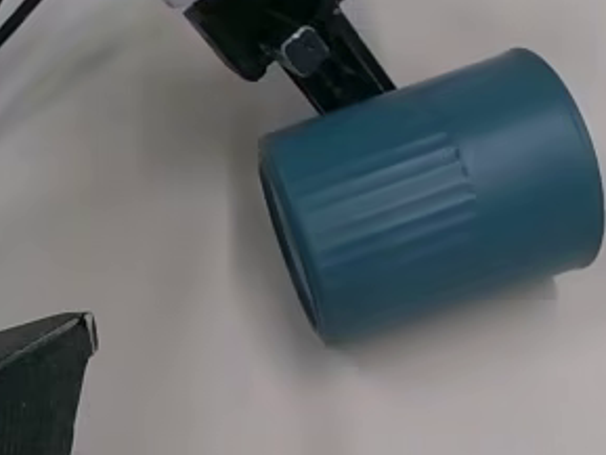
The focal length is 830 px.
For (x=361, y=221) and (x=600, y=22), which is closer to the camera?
(x=361, y=221)

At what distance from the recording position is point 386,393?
27.4cm

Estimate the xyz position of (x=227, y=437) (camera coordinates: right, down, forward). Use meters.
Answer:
(-0.025, 0.069, 0.272)

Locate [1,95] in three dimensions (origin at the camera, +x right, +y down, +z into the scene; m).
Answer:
(-0.136, -0.060, 0.384)

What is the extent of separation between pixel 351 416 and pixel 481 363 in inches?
1.87

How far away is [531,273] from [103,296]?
0.16 m

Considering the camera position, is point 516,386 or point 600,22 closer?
point 516,386

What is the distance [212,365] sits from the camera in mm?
288

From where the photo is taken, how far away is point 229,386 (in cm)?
28.3

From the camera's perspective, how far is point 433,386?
27.4cm

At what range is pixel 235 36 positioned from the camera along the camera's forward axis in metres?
0.27

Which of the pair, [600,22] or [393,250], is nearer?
[393,250]

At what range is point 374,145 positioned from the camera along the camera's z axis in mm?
245

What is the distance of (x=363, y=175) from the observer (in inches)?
9.47

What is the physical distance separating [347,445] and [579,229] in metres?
0.10

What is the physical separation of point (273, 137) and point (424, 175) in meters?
0.05

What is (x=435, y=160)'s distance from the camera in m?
0.24

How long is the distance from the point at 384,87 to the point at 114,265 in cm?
12.4

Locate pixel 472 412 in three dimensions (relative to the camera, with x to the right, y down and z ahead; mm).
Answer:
(56, 61, 267)

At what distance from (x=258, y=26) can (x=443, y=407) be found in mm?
137

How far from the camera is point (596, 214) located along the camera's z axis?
252mm
